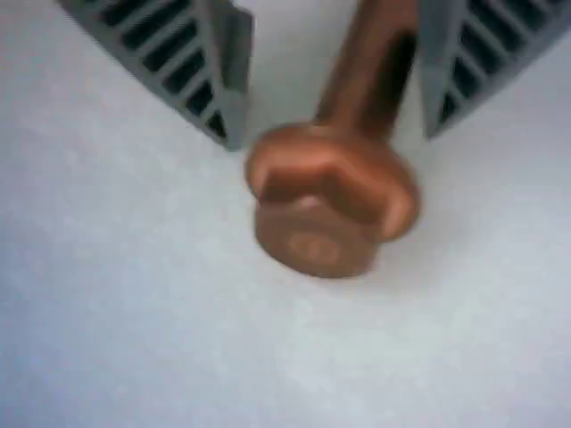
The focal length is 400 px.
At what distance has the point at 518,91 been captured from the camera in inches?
4.43

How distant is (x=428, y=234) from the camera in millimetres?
133

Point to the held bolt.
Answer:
(326, 209)

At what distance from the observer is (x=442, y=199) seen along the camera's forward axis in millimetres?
127

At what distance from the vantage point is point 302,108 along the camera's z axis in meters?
0.117
